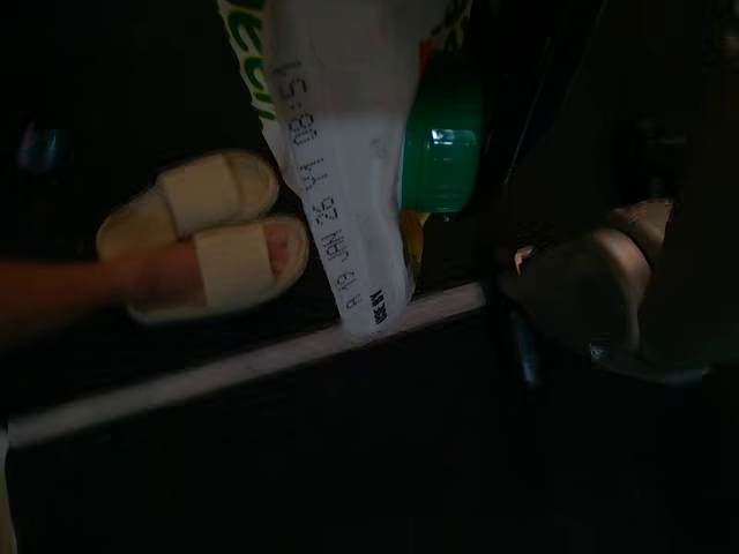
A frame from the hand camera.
Of the spot at pixel x=559, y=429 and the white packet @ x=329, y=161, the one with the larger depth is the spot at pixel x=559, y=429.
Of the spot at pixel x=163, y=88 and the green-capped bottle @ x=442, y=144, the one with the larger depth is the spot at pixel x=163, y=88.
Of the spot at pixel x=300, y=136 and the spot at pixel x=107, y=227, the one with the larger depth is the spot at pixel x=107, y=227.
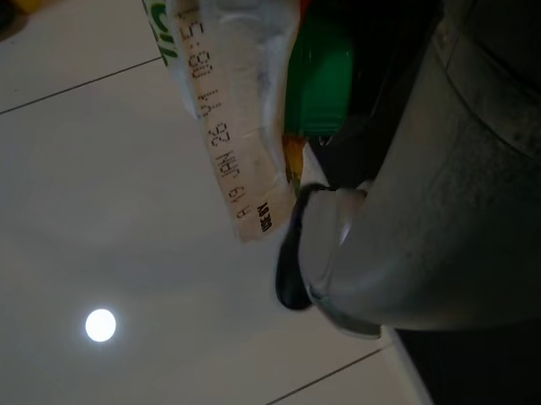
Of the spot at pixel x=441, y=284 and the spot at pixel x=490, y=7, the one with the larger depth is the spot at pixel x=441, y=284.
Of the spot at pixel x=470, y=122 and the spot at pixel x=281, y=330, the one with the larger depth is the spot at pixel x=281, y=330.
Of the spot at pixel x=451, y=11 and the spot at pixel x=216, y=306, the one with the larger depth is the spot at pixel x=216, y=306.
